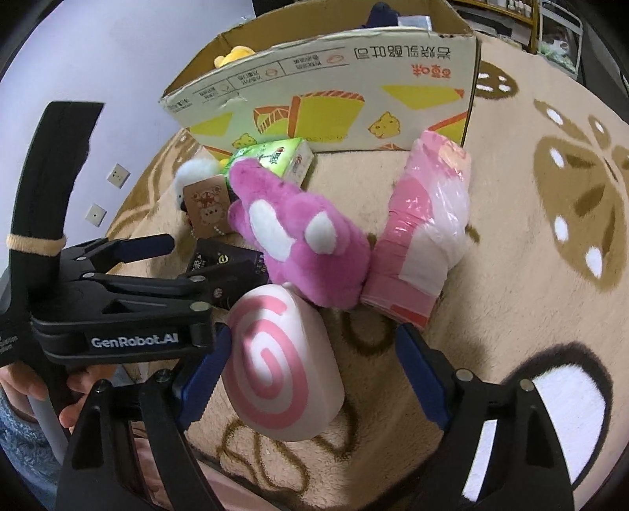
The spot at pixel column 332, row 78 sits 12.1 centimetres from the camera.
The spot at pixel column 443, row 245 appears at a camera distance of 12.1 centimetres.
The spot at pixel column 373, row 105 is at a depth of 13.8 centimetres.
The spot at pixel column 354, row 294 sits 12.1 centimetres from the camera.
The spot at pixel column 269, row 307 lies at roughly 11.2 centimetres from the camera.
